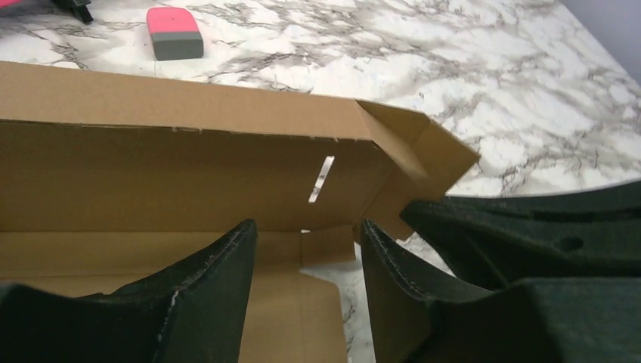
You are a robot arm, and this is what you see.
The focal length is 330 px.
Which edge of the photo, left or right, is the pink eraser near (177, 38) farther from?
Right.

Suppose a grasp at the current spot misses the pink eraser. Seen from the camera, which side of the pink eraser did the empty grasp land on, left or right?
Right.

